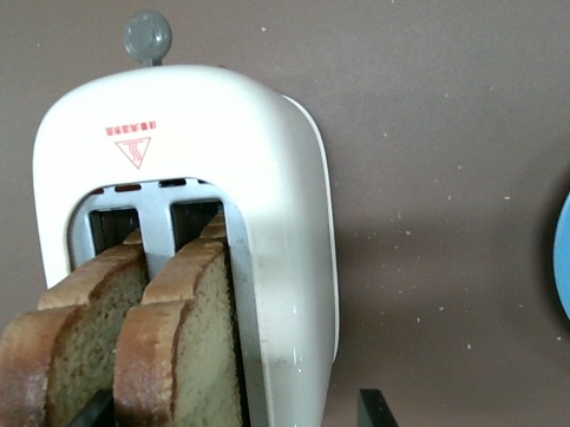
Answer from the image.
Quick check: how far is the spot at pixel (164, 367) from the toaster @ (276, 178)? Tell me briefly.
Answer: 9.2 centimetres or so.
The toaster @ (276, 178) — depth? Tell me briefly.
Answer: Roughly 19.7 centimetres from the viewpoint.
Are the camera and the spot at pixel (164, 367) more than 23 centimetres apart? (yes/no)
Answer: No.
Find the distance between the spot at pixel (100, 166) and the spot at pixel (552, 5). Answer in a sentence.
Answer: My estimate is 30.6 centimetres.
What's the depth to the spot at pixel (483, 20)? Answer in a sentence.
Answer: That's 32.0 centimetres.
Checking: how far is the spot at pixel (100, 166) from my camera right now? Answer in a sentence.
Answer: The camera is 20.2 centimetres from the spot at pixel (100, 166).
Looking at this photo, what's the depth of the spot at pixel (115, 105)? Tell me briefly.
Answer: 19.8 centimetres from the camera.
